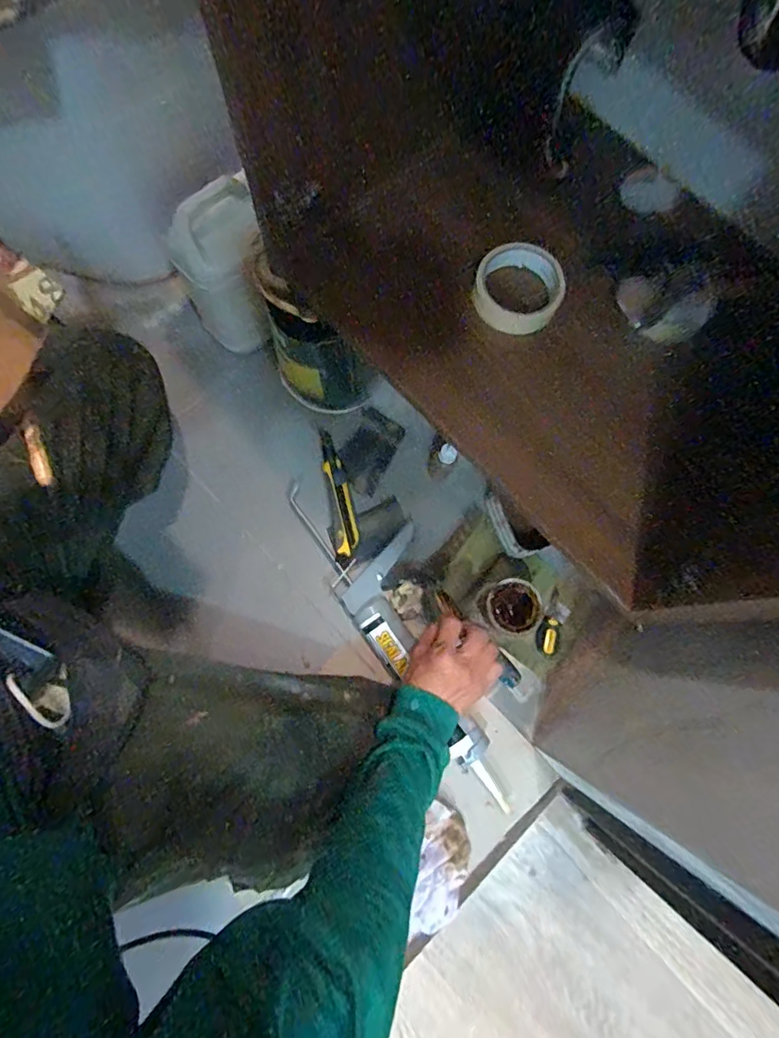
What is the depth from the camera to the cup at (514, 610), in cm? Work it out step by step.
Opposite edges: (476, 605), (543, 606)
Actual size parallel to the image plane ≈ 8.9 cm
Apparent size = √((543 - 476)² + (606 - 605)²) = 67 px
Focal length ≈ 510 px
Distance = focal length × actual size / apparent size = 510 × 8.9 / 67 = 67.7 cm
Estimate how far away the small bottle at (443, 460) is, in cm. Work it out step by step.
Opposite edges: (443, 443), (443, 477)
Actual size parallel to the image plane ≈ 4.8 cm
Apparent size = 477 - 443 = 34 px
Distance = focal length × actual size / apparent size = 510 × 4.8 / 34 = 72.0 cm
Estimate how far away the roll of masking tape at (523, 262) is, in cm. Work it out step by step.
Opposite edges: (471, 291), (566, 290)
Actual size parallel to the image plane ≈ 10.2 cm
Apparent size = √((566 - 471)² + (291 - 290)²) = 95 px
Distance = focal length × actual size / apparent size = 510 × 10.2 / 95 = 54.8 cm
